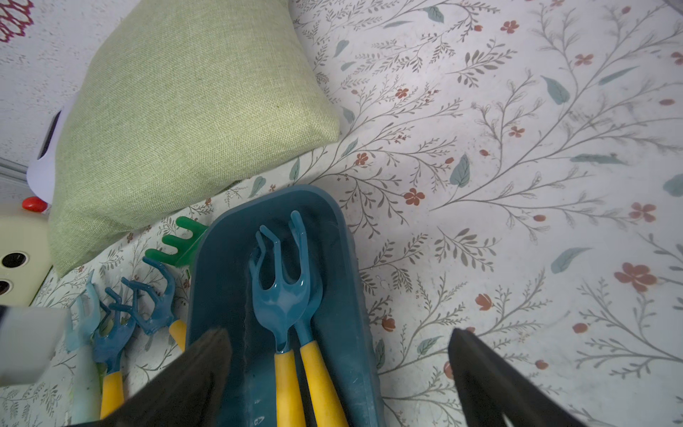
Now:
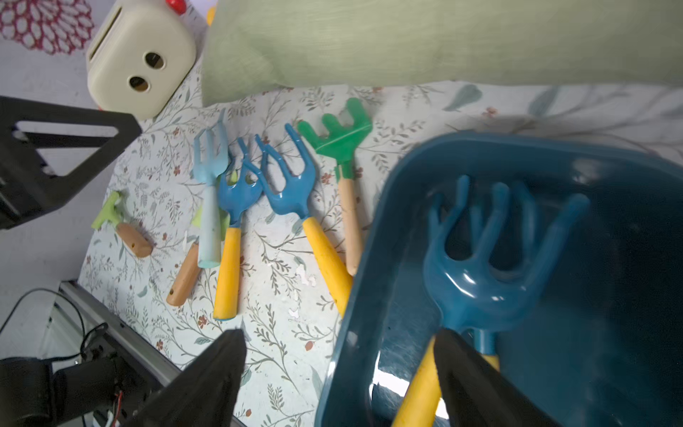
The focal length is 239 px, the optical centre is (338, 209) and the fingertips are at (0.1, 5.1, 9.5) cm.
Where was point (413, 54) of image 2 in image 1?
[188, 181]
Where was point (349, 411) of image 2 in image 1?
out of view
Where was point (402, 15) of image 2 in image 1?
[167, 165]
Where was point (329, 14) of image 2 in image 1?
[125, 180]
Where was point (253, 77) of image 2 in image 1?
[94, 236]
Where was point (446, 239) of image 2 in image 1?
[260, 276]
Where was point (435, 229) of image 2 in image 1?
[253, 274]
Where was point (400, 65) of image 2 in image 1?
[187, 189]
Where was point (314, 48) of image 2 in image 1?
[126, 201]
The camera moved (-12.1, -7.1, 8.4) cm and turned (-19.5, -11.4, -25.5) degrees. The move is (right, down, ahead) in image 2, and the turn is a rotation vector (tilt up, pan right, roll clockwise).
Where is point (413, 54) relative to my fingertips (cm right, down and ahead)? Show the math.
Match in image 1: (188, 181)
Lens distortion: small
With the camera's turn undone = (188, 181) rotated by (19.5, 11.4, 25.5) degrees = (276, 43)
Shift in x = 276 - 413 = -137 px
Pixels from centre = 276 - 338 = -62 px
Depth = (focal length * move right - pixels from centre * move ahead) / shift = (239 * (-12.1) - (-62) * 8.4) / (-137) = (-2891.9 - (-520.8)) / (-137) = -2371.1 / (-137) = 17.3 cm
Right of the camera ~ 5.4 cm
Down from the camera ~ -10.4 cm
From the fingertips = (right, down, depth) - fingertips = (5.4, -10.4, 17.3) - (0.1, 5.1, 9.5) = (5.3, -15.5, 7.8) cm
If I closed now, would that point be between the fingertips? no
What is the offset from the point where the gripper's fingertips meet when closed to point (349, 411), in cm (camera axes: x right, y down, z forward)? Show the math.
Match in image 1: out of view, so can't triangulate
Depth by eye ~ 18.8 cm
Right of the camera ~ 0.8 cm
Down from the camera ~ 14.9 cm
From the fingertips = (right, down, depth) - fingertips = (0.8, 14.9, 18.8) - (0.1, 5.1, 9.5) = (0.7, 9.8, 9.3) cm
If I closed now, would that point be between the fingertips? no
